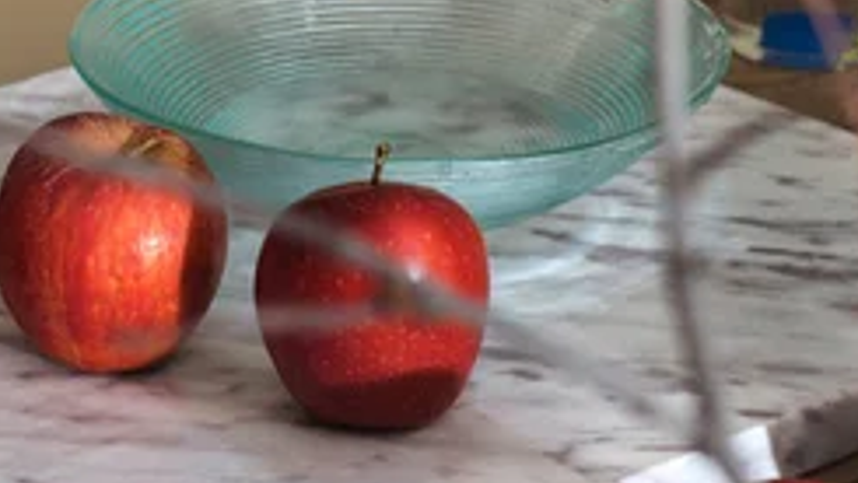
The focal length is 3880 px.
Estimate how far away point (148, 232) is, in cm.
120.5
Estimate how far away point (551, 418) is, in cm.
119.3
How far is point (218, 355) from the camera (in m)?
1.236
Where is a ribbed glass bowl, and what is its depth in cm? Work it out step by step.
Location: (393, 64)
Edges: (71, 50), (716, 78)
Apparent size = sqrt((716 - 71)^2 + (78 - 50)^2) = 646 px
Real size ≈ 22.9 cm
Distance = focal length * real size / apparent size = 3880 * 22.9 / 646 = 137.5 cm
